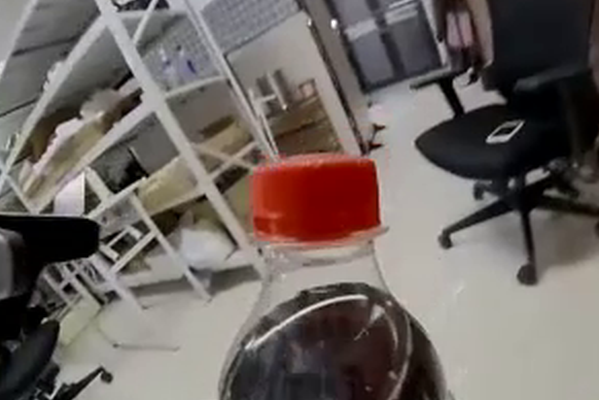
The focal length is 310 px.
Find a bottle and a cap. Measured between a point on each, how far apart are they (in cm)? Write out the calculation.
Bottle: at (332, 386), depth ≈ 7.5 cm
Cap: at (315, 194), depth ≈ 7.5 cm
Difference across the image ≈ 4.9 cm
Depth difference = 7.5 - 7.5 = 0.0 cm
Straight-line distance = √(difference across the image² + depth difference²) = √(4.9² + 0.0²) = 4.9 cm
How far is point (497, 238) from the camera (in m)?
1.173
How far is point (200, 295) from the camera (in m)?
1.715
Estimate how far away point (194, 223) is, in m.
1.546
